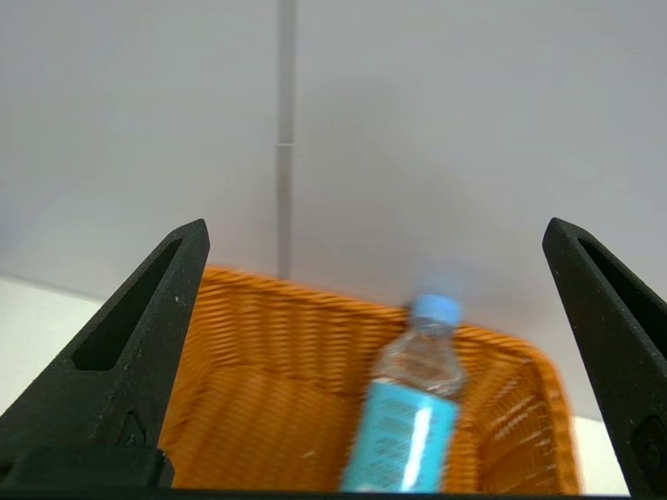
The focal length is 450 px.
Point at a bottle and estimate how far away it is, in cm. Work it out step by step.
Position in the image: (410, 410)
Endpoints: (370, 387), (457, 409)
Apparent span = √((457 - 370)² + (409 - 387)²) = 90 px
Actual span ≈ 5.5 cm
Distance from the camera = focal length × actual span / apparent span = 450 × 5.5 / 90 = 27.5 cm
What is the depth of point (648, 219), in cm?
25.0
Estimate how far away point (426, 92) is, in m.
0.23
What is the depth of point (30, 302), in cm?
43.0
